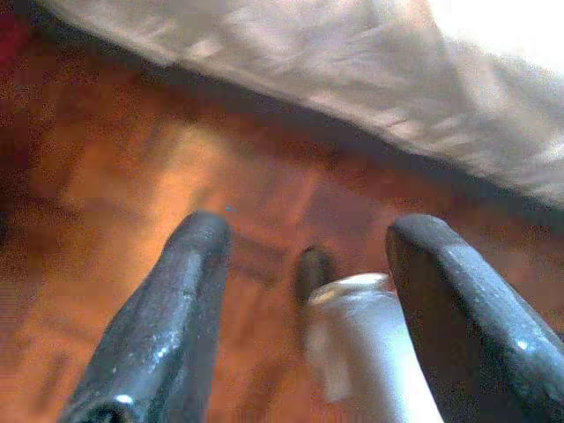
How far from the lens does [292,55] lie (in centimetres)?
33.1

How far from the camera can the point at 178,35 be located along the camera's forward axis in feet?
1.185

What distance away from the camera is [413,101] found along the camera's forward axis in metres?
0.326

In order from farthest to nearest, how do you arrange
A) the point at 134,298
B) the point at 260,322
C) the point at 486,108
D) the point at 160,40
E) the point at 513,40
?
1. the point at 260,322
2. the point at 160,40
3. the point at 486,108
4. the point at 513,40
5. the point at 134,298

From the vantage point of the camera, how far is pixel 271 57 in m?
0.343

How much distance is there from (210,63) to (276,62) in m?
0.085

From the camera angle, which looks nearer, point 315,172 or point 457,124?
point 457,124

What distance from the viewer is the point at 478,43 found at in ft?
0.889

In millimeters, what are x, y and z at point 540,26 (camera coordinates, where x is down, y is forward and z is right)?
(-138, 262, 193)

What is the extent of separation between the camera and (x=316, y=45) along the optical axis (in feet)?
1.010

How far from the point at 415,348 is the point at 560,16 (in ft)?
0.979

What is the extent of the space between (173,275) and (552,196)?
49.7cm

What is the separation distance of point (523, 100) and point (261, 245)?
468 millimetres

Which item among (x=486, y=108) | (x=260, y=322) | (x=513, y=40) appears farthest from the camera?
(x=260, y=322)

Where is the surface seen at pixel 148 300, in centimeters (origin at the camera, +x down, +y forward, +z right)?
(1.5, 6.2, -2.3)

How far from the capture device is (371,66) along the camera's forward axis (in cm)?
30.7

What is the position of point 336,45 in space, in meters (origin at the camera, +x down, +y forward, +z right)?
(-0.141, 0.301, 0.046)

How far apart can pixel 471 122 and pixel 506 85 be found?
49mm

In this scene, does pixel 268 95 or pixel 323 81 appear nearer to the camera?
pixel 323 81

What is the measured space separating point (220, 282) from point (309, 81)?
31.3 centimetres

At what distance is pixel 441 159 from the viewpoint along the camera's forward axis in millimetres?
415

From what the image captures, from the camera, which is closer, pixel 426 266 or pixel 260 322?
pixel 426 266

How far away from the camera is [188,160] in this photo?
0.683 meters
